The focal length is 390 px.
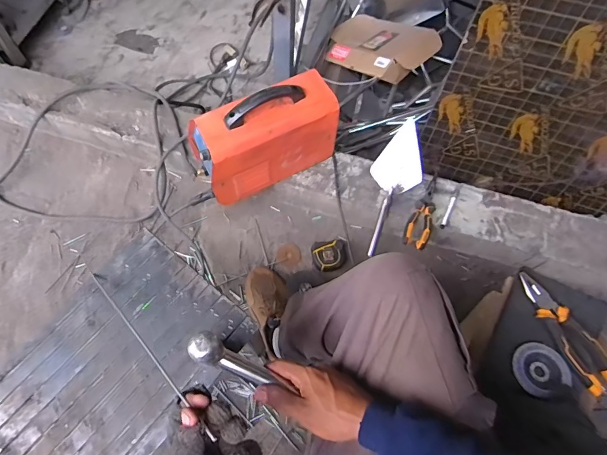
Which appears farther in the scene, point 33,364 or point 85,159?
point 85,159

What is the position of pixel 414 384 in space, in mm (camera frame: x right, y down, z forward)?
(131, 187, 475)

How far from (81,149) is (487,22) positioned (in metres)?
1.125

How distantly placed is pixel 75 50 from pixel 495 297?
1934 millimetres

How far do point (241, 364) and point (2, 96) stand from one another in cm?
117.2

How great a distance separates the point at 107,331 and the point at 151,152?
2.149ft

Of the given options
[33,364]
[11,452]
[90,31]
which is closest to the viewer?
[11,452]

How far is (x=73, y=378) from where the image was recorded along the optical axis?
519mm

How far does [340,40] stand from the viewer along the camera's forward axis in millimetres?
1453

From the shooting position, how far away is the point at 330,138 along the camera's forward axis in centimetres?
96.8

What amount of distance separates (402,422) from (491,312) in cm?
35.5

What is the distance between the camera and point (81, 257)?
3.295 ft

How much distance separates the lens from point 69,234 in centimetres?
103.2

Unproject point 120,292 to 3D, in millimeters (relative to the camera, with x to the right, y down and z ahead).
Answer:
(-280, 99, 571)

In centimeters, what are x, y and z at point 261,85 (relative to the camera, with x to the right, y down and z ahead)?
(-18.3, -61.4, 166.5)

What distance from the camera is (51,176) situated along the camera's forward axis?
111.7 cm

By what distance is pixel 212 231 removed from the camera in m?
1.051

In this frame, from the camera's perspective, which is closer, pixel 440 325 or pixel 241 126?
pixel 440 325

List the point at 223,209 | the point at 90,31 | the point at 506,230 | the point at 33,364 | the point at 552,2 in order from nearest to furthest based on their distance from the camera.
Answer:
the point at 33,364, the point at 552,2, the point at 506,230, the point at 223,209, the point at 90,31

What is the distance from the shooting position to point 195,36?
1.798m

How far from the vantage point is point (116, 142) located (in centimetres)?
108.3

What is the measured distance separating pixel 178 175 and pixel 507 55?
2.829 feet

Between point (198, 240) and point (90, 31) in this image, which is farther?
point (90, 31)
